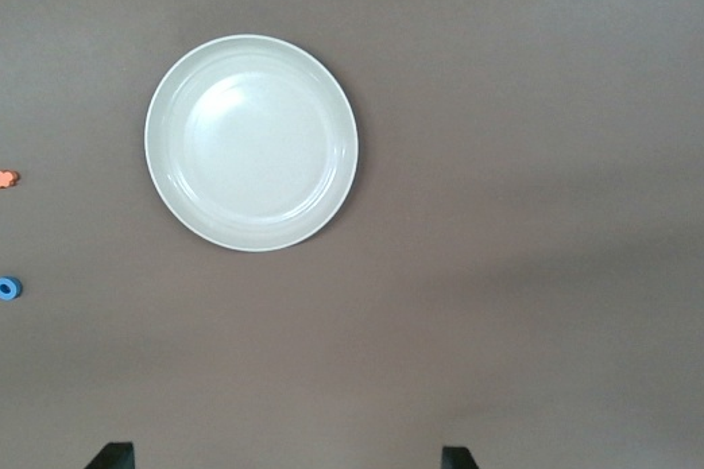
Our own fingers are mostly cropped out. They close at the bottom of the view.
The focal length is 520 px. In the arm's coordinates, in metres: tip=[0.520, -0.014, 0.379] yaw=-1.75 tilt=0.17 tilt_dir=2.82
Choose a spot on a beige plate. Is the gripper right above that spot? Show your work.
Beige plate: at (252, 143)
Spot straight below the gripper: (321, 223)
Error right in the image ≈ -0.065 m
Error up in the image ≈ 0.077 m
Image right, in the arm's axes = (cos(yaw), sin(yaw)) = (cos(-1.75), sin(-1.75)) = (-0.178, -0.984)
Image up, in the arm's axes = (-sin(yaw), cos(yaw)) = (0.984, -0.178)
Move = error right × image right + error up × image up = -0.065 × (-0.178, -0.984) + 0.077 × (0.984, -0.178) = (0.087, 0.050) m
New position = tip + move = (0.520, -0.014) + (0.087, 0.050) = (0.607, 0.036) m
Length of the move = √(0.087² + 0.050²) = 0.100 m
Lined up (within 0.02 m)? 0.100 ≥ 0.02, so no
